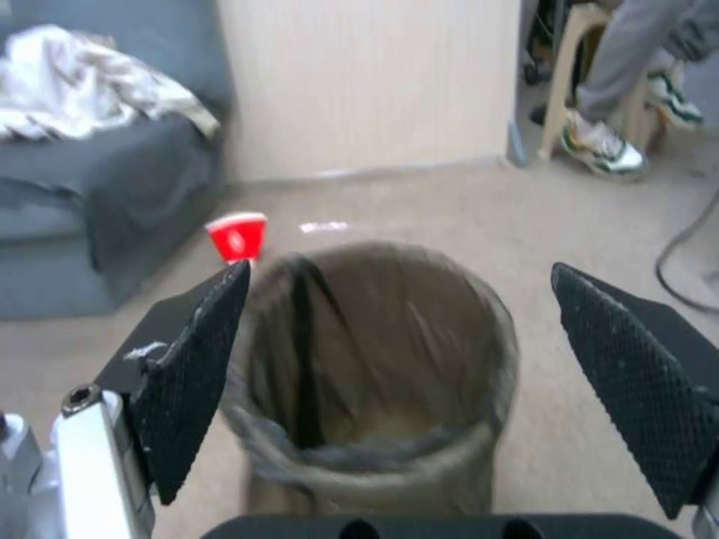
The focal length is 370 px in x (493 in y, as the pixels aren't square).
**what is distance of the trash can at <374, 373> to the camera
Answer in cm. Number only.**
47.0

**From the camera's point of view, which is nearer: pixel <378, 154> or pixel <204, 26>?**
pixel <204, 26>

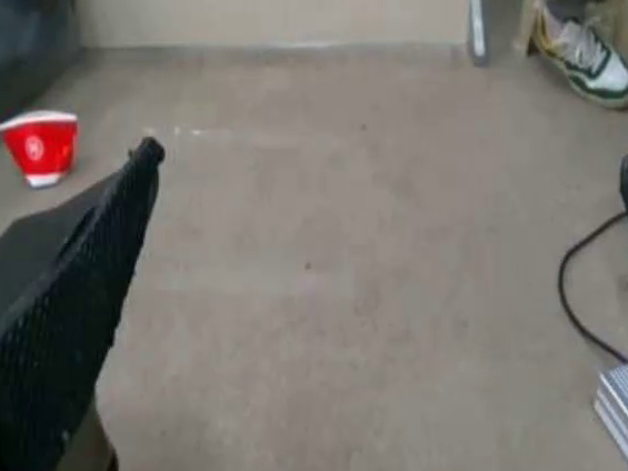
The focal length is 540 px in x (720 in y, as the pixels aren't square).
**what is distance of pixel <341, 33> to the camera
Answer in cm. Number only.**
151.7

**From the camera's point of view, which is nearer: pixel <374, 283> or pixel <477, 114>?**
pixel <374, 283>

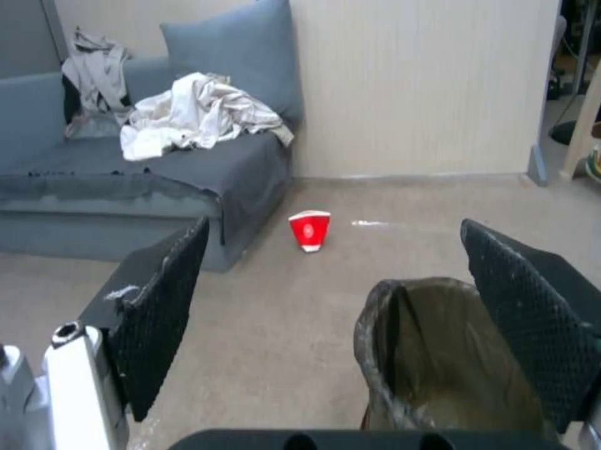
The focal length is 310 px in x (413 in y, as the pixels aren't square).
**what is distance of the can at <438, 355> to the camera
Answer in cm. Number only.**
54.9

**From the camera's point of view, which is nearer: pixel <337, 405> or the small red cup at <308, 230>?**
pixel <337, 405>

